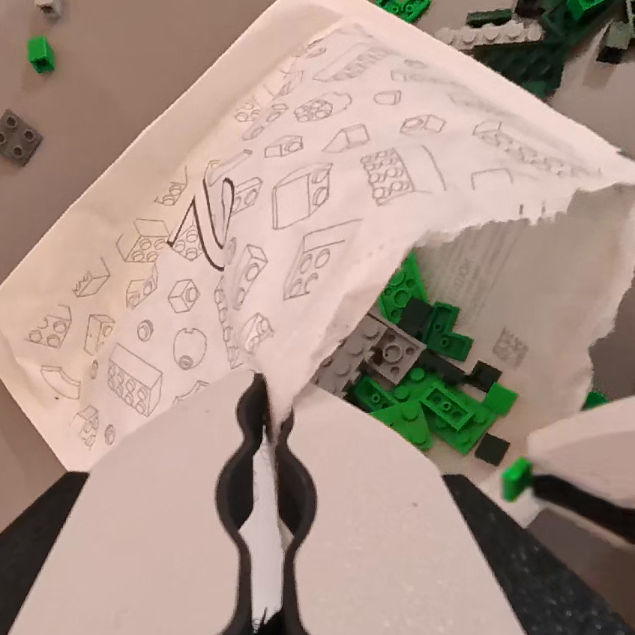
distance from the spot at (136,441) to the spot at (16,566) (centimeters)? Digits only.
3

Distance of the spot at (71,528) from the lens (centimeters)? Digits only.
8

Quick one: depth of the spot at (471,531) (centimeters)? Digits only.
8

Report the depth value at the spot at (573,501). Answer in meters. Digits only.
0.13

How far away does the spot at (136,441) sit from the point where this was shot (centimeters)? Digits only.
10

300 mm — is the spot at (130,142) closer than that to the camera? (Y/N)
Y

